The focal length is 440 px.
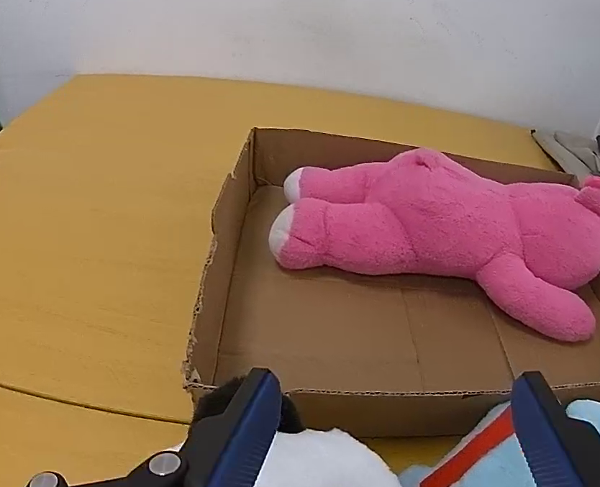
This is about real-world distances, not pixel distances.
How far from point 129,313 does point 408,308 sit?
0.258 meters

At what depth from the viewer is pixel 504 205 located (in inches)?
15.90

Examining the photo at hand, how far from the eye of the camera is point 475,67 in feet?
2.804

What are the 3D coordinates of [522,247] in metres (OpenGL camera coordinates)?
(0.219, -0.003, -0.397)

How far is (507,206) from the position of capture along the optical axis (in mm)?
404

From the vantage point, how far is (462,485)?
0.584ft

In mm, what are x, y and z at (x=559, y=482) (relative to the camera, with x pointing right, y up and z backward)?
(62, -61, -85)

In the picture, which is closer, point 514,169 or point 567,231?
point 567,231

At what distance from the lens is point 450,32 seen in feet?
2.673

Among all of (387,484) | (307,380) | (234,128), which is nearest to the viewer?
(387,484)

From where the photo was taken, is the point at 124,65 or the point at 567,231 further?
the point at 124,65

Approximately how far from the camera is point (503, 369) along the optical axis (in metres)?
0.347

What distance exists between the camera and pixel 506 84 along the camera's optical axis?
86.7 cm

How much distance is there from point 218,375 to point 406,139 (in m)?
0.565

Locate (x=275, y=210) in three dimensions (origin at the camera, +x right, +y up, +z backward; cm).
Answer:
(-2.9, 3.7, -50.3)

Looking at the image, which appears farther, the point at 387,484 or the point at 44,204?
the point at 44,204

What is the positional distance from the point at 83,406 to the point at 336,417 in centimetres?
19.8

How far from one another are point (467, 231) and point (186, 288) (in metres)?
0.269

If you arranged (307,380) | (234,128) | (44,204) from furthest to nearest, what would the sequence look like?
(234,128) > (44,204) > (307,380)

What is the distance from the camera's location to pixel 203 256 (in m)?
0.445

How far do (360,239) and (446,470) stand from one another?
242 millimetres

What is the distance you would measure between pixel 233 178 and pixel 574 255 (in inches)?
13.66

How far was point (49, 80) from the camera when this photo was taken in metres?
0.895
